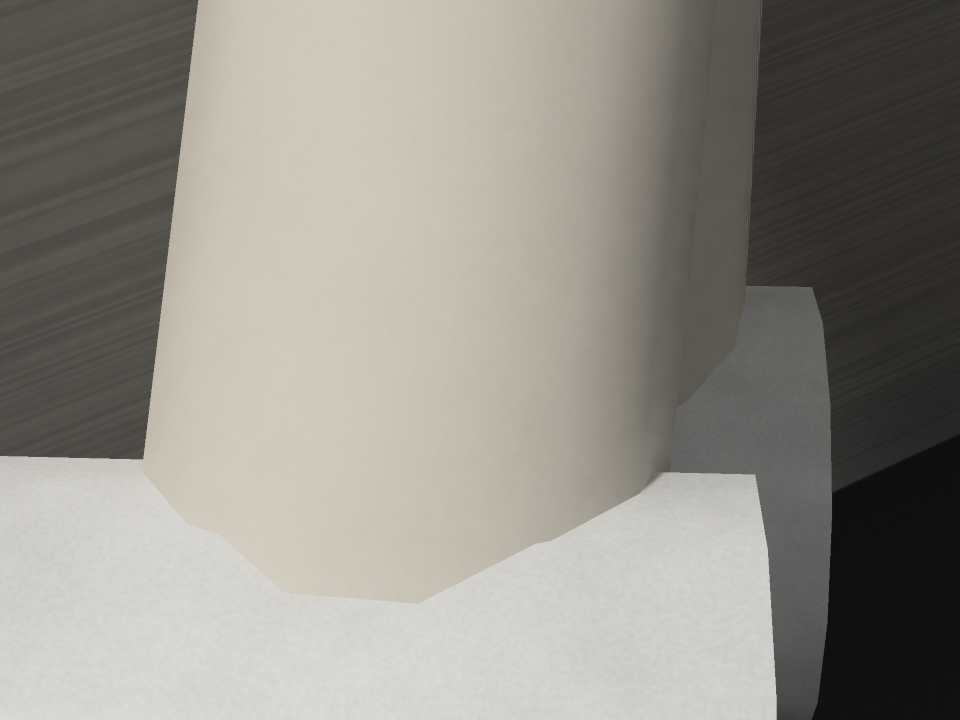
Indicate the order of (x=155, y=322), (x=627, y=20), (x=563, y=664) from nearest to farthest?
(x=563, y=664) < (x=627, y=20) < (x=155, y=322)

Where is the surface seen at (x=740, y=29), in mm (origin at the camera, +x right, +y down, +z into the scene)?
(49, -62, 349)

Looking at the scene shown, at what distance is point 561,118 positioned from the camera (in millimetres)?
241

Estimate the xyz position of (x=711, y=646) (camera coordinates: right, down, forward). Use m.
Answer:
(0.028, 0.035, 0.227)

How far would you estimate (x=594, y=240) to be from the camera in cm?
24.3

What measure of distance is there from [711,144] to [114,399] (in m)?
0.192

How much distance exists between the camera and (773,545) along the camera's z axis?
36.5 centimetres

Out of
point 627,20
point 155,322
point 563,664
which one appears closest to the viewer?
point 563,664

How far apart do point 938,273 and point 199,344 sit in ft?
1.383

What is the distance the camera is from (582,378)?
0.242 m

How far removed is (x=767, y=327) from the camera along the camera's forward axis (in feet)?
1.260

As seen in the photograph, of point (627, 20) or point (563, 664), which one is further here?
point (627, 20)

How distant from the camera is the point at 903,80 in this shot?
1.781ft

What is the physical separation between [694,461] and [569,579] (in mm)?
138

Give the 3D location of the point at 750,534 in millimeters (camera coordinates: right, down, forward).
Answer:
(35, 22, 240)

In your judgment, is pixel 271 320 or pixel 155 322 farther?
pixel 155 322

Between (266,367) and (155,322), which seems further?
(155,322)

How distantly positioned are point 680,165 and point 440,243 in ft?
0.136

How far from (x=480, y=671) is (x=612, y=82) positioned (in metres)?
0.078

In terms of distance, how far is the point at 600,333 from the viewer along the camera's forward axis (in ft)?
0.802

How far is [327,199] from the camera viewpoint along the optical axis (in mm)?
238

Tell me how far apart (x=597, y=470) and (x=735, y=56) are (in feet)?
0.431

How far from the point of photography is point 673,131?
0.254m
